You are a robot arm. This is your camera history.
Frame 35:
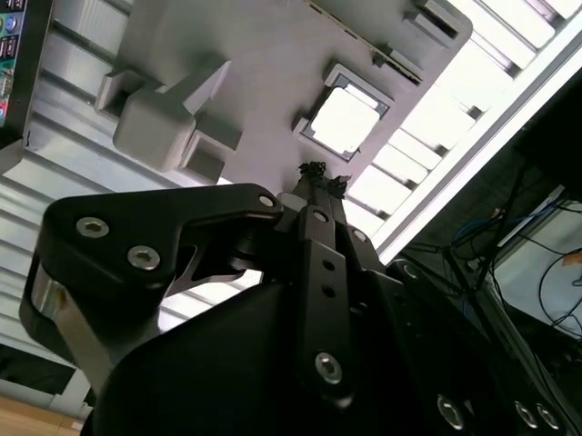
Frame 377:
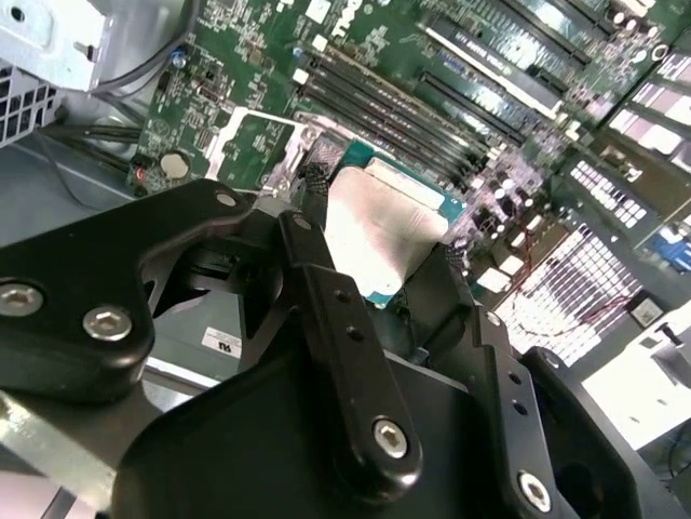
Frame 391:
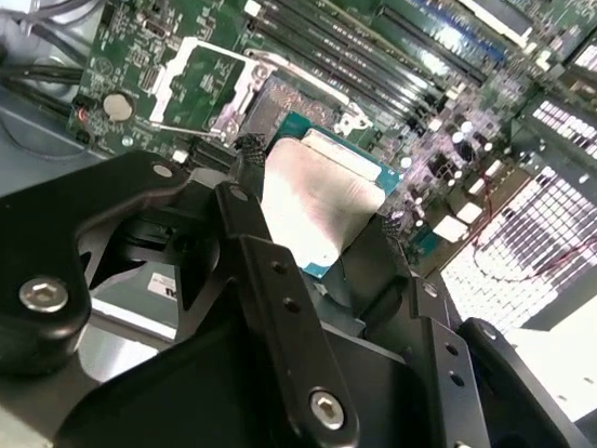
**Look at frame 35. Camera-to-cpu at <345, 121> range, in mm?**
281

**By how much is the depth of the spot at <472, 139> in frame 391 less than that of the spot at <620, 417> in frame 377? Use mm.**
195

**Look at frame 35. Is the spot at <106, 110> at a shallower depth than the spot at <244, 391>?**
No

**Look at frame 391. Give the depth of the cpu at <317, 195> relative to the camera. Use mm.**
145

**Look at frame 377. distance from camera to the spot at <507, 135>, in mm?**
306

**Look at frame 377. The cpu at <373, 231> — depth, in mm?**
146

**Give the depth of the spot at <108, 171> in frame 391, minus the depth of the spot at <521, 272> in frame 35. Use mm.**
-1198

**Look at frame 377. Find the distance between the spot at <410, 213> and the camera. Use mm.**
143

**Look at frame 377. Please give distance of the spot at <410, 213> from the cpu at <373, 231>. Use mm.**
14

